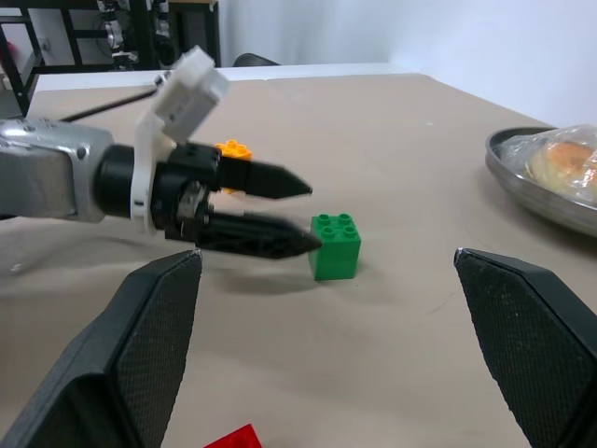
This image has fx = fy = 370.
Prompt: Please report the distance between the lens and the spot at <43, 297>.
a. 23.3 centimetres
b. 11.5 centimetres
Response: a. 23.3 centimetres

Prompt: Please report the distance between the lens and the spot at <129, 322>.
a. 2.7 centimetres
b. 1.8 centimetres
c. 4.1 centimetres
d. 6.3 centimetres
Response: d. 6.3 centimetres

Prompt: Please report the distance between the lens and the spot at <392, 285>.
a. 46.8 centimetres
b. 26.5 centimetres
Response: b. 26.5 centimetres

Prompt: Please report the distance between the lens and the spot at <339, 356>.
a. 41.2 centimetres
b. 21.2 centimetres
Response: b. 21.2 centimetres

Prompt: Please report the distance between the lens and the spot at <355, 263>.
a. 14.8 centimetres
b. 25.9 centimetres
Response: b. 25.9 centimetres

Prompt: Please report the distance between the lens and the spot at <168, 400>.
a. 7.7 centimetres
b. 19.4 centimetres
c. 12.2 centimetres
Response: a. 7.7 centimetres

